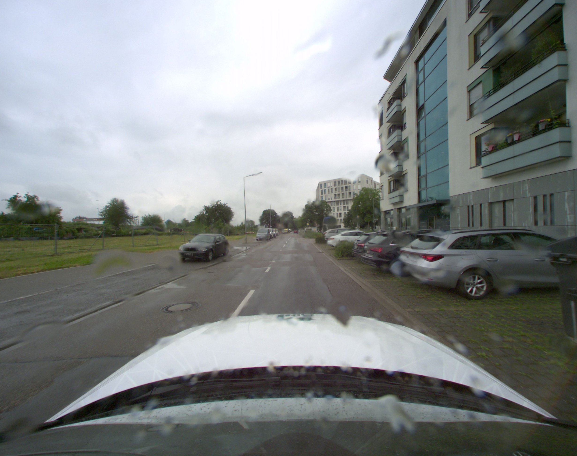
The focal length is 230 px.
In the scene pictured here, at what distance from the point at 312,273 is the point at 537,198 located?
994cm

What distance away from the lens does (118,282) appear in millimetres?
6874

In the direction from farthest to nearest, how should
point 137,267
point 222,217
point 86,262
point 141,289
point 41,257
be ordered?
point 222,217, point 41,257, point 86,262, point 137,267, point 141,289

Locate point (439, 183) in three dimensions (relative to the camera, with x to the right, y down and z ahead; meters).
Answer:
(10.67, -3.07, 15.82)

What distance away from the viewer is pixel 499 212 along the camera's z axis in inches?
437

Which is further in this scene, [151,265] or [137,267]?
[151,265]

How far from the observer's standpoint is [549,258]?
2581 millimetres

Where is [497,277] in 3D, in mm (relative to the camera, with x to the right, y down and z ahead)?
(4381, 1033, 4660)

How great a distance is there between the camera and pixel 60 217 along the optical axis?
1744 inches

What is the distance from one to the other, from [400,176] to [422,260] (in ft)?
67.3

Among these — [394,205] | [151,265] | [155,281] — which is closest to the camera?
[155,281]

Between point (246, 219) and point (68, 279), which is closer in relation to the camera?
point (68, 279)

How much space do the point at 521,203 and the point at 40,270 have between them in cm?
1987

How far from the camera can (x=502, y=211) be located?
10970 mm

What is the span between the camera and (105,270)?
28.6 ft

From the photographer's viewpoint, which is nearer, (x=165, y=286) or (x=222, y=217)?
(x=165, y=286)

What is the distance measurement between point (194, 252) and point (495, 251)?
11.5 metres

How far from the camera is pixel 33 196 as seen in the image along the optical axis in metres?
42.7

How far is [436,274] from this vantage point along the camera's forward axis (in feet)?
15.8

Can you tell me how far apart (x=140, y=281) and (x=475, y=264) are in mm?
8797

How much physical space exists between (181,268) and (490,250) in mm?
10036

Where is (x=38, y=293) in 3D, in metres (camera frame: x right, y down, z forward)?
(-6.19, 1.60, 5.74)

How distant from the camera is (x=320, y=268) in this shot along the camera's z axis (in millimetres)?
8937
